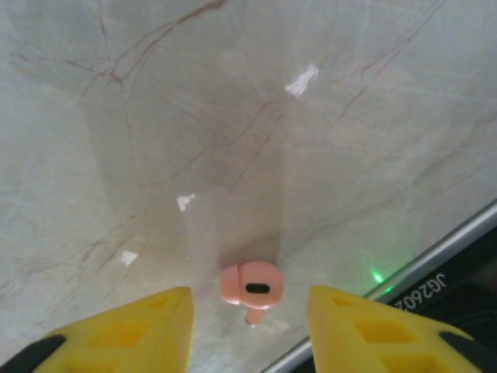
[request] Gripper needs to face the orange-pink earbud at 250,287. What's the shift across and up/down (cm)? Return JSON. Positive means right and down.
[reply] {"right_cm": 0.0, "down_cm": -0.2}
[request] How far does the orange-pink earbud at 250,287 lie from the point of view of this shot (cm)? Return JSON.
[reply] {"result_cm": 9.6}
